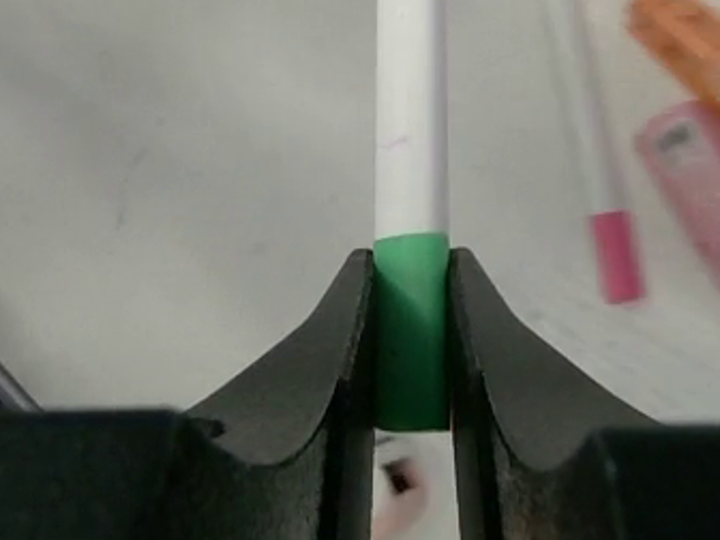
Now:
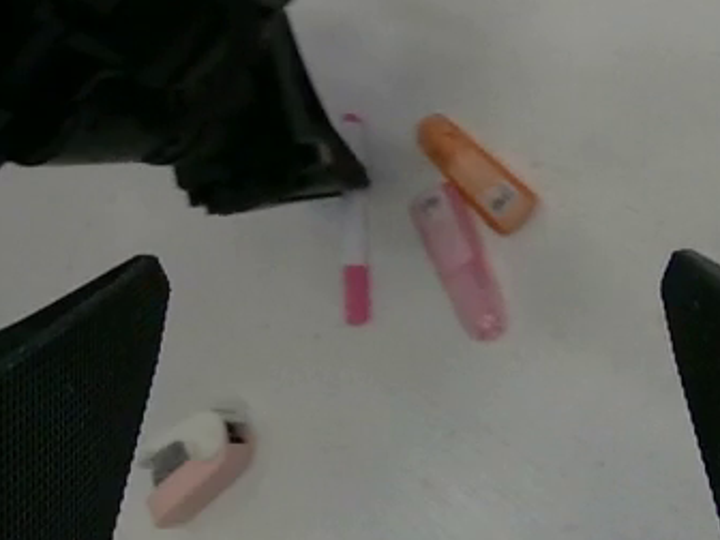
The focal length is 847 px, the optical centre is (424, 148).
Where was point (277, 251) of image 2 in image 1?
hidden
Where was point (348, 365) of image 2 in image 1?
hidden
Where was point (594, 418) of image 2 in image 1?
out of view
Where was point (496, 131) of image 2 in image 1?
out of view
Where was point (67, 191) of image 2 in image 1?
[98, 112]
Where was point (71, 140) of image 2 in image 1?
moved
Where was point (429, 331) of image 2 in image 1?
[688, 335]
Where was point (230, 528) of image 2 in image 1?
out of view
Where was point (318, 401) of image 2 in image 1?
hidden
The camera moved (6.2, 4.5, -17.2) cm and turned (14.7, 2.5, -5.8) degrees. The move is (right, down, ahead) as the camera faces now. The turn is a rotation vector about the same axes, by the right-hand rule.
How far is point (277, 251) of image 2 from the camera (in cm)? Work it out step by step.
Same point in image 1: hidden, so can't triangulate
Estimated depth ≈ 48.9 cm
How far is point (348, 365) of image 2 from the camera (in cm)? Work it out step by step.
Same point in image 1: hidden, so can't triangulate
Estimated depth ≈ 43.8 cm
